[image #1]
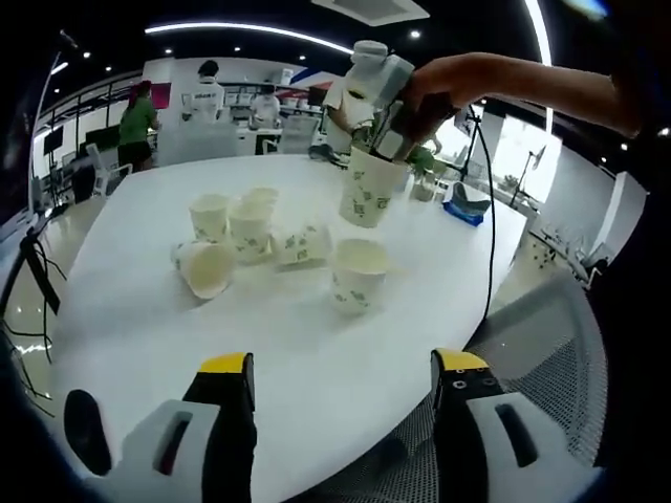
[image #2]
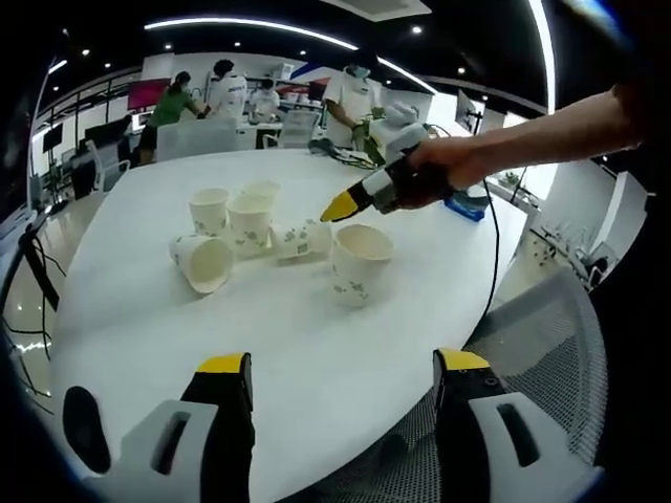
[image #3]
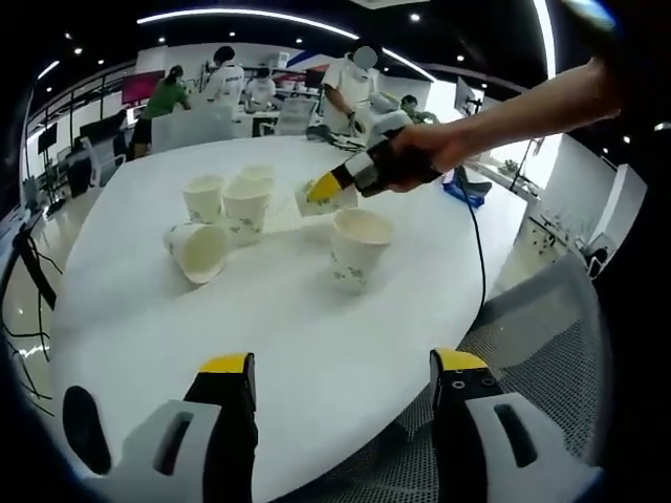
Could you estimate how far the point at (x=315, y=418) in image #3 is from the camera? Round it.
about 15 centimetres
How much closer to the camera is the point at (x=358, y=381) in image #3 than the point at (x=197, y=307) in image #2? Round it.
4 centimetres
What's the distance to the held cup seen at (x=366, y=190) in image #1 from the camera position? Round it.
about 25 centimetres
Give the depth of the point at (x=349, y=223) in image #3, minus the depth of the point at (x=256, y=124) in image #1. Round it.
-302 centimetres
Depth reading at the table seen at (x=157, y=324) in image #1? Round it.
about 19 centimetres
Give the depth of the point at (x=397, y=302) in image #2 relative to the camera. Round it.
about 31 centimetres
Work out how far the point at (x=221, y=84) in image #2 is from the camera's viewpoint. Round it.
about 147 centimetres
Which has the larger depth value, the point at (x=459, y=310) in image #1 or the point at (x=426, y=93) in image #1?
the point at (x=459, y=310) in image #1
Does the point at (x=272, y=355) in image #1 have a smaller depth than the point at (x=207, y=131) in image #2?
yes
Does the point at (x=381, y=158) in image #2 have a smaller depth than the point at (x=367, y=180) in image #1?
no
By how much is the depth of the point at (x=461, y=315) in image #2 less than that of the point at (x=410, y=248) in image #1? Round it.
17 centimetres
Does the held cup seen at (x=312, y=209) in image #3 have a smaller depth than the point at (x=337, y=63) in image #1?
yes
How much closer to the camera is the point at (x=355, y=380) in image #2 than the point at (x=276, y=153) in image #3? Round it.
57 centimetres
